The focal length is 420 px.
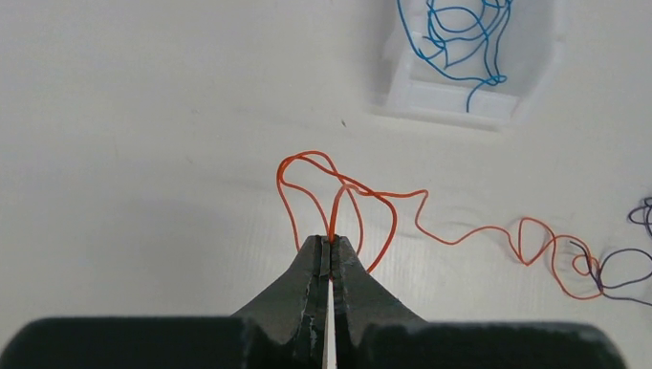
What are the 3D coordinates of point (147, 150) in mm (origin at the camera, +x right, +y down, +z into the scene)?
(-142, -27, 334)

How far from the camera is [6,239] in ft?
1.03

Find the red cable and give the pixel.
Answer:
(453, 242)

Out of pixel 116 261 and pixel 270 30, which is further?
pixel 270 30

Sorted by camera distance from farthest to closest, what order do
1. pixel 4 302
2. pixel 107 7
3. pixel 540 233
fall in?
pixel 540 233 > pixel 107 7 > pixel 4 302

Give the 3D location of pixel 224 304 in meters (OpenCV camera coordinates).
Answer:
(-0.081, 0.095, 0.329)

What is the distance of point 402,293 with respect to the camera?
34.7 cm

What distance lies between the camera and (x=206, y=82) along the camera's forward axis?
0.34m

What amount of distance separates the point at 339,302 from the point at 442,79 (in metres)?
0.32

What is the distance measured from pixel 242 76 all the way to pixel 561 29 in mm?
249

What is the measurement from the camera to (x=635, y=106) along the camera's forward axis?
1.296 feet

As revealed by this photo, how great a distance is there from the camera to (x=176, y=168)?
1.099 ft

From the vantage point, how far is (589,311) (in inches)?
14.45

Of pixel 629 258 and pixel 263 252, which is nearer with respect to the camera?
pixel 263 252

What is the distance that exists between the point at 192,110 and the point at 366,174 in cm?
15.3

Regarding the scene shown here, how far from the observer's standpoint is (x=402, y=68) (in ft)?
1.01

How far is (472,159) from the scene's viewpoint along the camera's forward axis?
367 mm

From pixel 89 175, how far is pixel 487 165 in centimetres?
33.2
